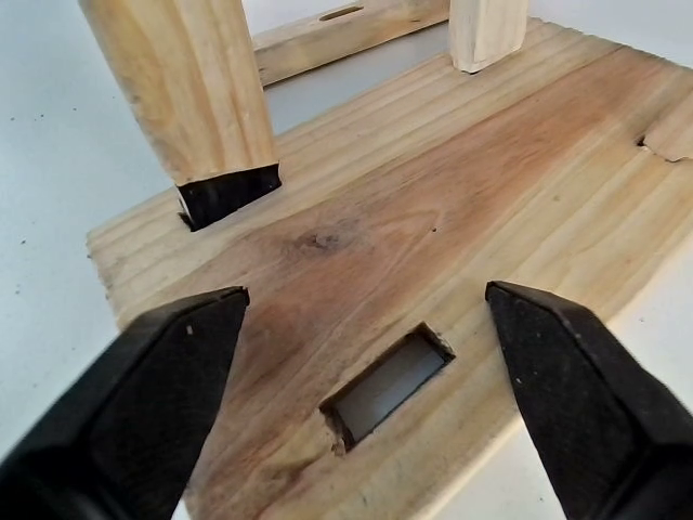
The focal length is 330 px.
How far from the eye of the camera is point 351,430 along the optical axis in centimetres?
8.2

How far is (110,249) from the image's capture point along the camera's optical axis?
0.406 ft

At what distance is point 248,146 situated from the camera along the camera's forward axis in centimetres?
13.3

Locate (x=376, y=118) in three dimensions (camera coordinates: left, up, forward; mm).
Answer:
(-10, 74, 155)

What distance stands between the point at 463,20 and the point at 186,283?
18.3 cm

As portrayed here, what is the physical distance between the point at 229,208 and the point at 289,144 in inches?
1.83

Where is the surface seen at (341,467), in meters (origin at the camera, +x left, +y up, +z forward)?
(0.003, -0.045, 0.078)

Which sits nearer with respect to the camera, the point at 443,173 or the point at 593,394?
the point at 593,394

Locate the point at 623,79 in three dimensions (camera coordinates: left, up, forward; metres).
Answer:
(-0.128, 0.094, 0.154)

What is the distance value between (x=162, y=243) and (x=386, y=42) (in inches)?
8.62

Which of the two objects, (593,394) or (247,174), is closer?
(593,394)

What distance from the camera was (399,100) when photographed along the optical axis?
0.175 meters

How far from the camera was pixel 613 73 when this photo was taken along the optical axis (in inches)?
6.18

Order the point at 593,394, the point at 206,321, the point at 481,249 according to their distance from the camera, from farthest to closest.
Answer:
1. the point at 481,249
2. the point at 206,321
3. the point at 593,394

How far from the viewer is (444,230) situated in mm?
116

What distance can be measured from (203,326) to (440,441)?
63 millimetres

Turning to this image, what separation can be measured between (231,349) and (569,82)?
0.200 metres

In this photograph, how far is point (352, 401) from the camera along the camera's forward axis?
0.280 ft

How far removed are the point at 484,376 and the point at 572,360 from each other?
0.028m

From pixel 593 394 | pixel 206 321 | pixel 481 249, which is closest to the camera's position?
pixel 593 394

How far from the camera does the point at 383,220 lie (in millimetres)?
121

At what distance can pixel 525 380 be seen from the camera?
0.080m
